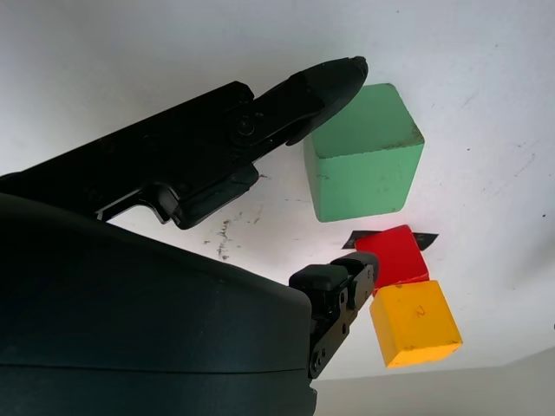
measured depth of the point at <428, 215>	27.5 cm
measured depth of the point at <233, 126>	8.7 cm
measured depth of the point at <227, 13>	13.5 cm
measured depth of the point at <146, 139>	7.8 cm
measured depth of the point at <324, 151>	14.6 cm
measured depth of the point at <519, 69>	17.3 cm
the point at <530, 136> distance from lens	21.5 cm
